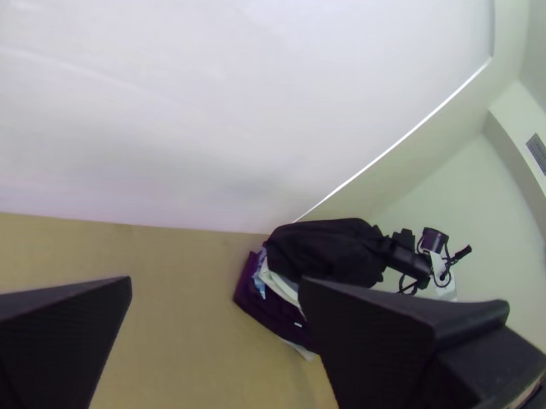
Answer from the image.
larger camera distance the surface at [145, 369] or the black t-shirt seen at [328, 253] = black t-shirt seen at [328, 253]
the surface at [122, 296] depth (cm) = 9
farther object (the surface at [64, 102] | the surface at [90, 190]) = surface at [90, 190]
